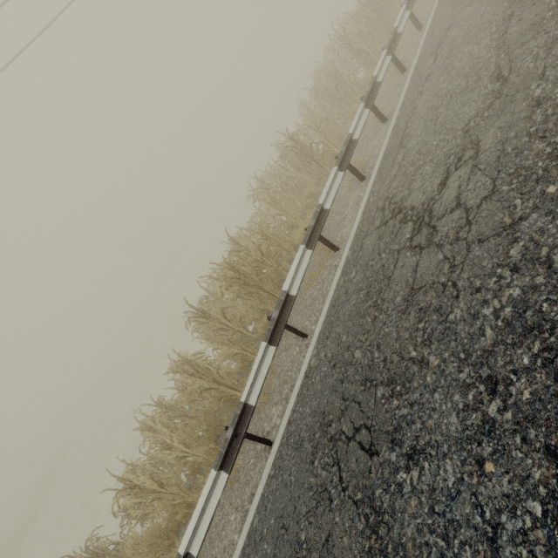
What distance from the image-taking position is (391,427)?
2.94 metres

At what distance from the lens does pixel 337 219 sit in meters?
6.91

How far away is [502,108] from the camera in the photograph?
385 cm

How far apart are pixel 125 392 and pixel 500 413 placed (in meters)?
32.3

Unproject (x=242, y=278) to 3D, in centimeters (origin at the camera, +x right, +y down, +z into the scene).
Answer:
(-83, -1, 642)

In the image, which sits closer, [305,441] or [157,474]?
[305,441]

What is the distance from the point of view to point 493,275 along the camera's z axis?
2.83 m

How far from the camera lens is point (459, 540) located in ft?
6.81

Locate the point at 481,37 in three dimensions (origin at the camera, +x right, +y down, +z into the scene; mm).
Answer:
(3749, -4459, 5160)

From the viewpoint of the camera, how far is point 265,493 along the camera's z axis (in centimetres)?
409

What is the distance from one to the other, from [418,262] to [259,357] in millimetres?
2793

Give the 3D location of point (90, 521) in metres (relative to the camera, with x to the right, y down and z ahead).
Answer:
(-9.85, 12.67, 14.55)

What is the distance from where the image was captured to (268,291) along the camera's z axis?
668 cm

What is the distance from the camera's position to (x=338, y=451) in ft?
11.0

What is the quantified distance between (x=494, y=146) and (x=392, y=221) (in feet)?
5.20

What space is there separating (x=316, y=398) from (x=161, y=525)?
15.4ft

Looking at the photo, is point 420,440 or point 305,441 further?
point 305,441

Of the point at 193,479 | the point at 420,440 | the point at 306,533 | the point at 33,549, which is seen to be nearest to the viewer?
the point at 420,440

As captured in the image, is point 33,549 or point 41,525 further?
point 41,525

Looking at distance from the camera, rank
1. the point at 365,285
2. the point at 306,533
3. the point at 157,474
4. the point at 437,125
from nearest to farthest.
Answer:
the point at 306,533, the point at 365,285, the point at 437,125, the point at 157,474

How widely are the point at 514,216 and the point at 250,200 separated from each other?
21145 mm

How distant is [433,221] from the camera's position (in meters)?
3.89
